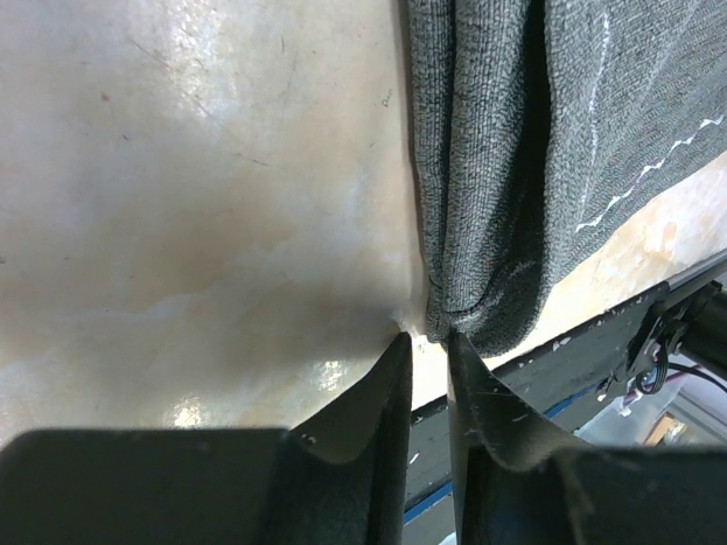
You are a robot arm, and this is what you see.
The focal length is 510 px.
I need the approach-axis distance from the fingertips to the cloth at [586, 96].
about 3.0 centimeters
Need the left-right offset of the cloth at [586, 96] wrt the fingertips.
right by 3.8 centimeters
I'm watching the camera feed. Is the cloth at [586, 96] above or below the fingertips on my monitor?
above
